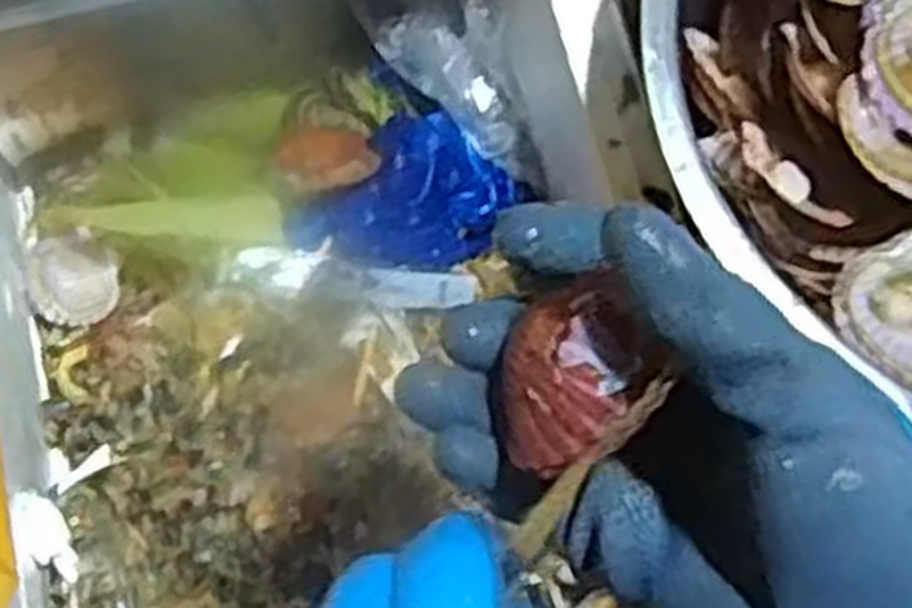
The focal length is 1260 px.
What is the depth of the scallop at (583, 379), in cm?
34.3
